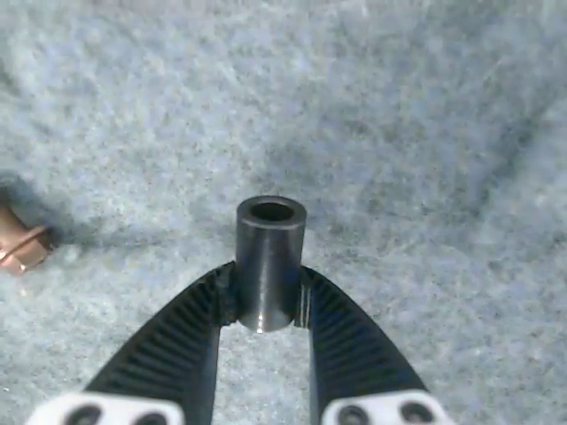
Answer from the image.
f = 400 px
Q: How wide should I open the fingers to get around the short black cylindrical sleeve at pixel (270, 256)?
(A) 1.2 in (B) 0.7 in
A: B
